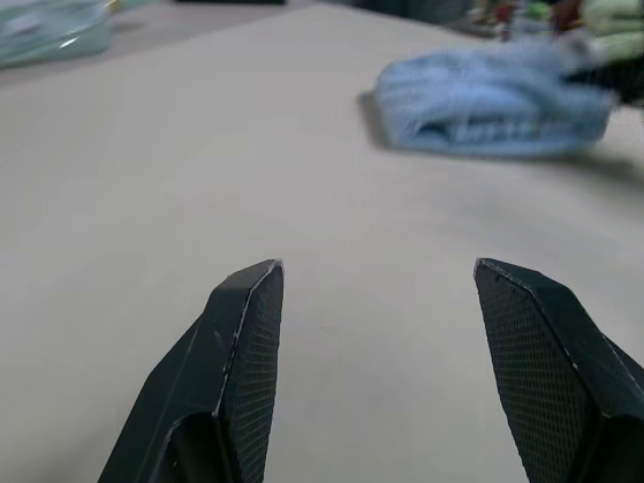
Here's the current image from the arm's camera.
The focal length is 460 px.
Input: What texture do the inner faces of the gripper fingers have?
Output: A fine grid-like texture
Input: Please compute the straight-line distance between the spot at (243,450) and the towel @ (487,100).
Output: around 13.1 inches
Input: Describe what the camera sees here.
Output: Two dark gripper fingers reach in from the bottom of the view over a pale, mostly empty surface. A blurry light blue folded cloth lies toward the upper right, with some green and multicoloured items behind it. Something clear and shiny, like plastic packaging, sits in the upper left corner.
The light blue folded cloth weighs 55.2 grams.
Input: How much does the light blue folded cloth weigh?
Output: The light blue folded cloth weighs 55.2 grams.
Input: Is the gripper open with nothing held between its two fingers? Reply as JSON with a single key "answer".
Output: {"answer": "yes"}
